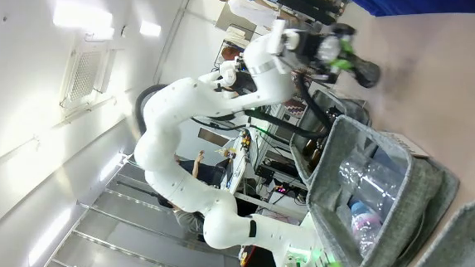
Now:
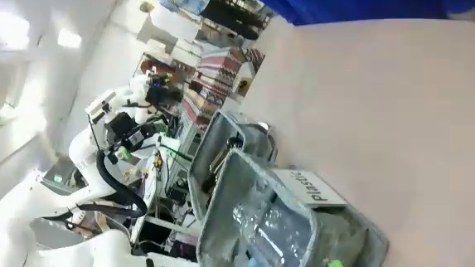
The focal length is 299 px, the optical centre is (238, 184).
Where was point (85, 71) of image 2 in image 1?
[167, 59]
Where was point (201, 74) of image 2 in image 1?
hidden
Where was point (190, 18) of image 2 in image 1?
[268, 6]
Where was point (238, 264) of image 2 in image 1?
[340, 213]
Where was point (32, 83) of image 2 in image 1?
[118, 70]
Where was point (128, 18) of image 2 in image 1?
[205, 7]
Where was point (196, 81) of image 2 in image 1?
hidden
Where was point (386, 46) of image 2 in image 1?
[454, 36]
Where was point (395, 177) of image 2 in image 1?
[463, 134]
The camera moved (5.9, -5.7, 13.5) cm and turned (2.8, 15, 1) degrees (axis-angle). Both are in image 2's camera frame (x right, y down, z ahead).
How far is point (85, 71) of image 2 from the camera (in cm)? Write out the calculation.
Same point in image 1: (167, 59)
Lens distortion: too large to triangulate
Estimated depth: about 437.7 cm
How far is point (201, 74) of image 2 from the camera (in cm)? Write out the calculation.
Same point in image 1: hidden, so can't triangulate
Estimated depth: about 241.9 cm
